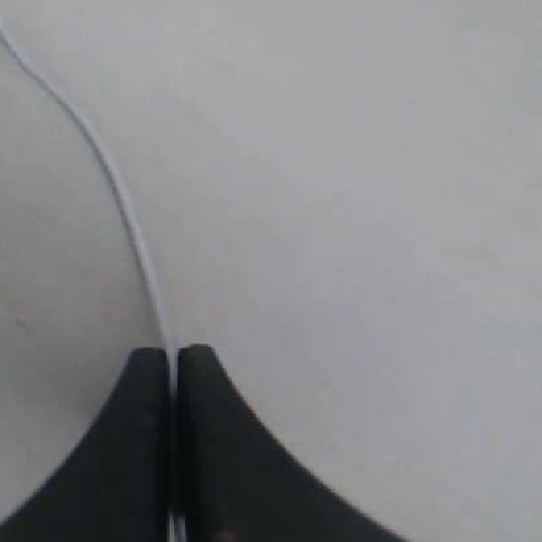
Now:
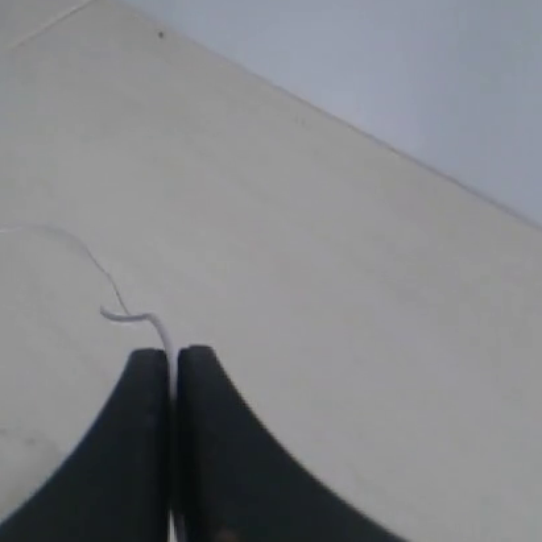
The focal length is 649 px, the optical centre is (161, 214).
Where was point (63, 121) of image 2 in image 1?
out of view
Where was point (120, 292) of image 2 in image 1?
out of view
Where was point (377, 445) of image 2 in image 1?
[265, 22]
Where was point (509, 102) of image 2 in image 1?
out of view
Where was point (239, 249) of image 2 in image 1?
out of view
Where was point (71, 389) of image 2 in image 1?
out of view
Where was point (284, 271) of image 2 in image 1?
out of view
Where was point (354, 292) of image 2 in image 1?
out of view
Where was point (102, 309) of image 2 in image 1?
out of view
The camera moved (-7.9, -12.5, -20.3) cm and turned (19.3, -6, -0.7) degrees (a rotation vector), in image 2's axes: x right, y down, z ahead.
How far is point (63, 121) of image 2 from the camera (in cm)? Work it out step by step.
Match in image 1: out of view, so can't triangulate
Estimated depth ~ 61.4 cm
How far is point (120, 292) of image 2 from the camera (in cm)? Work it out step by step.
Match in image 1: out of view, so can't triangulate
Estimated depth ~ 48.0 cm
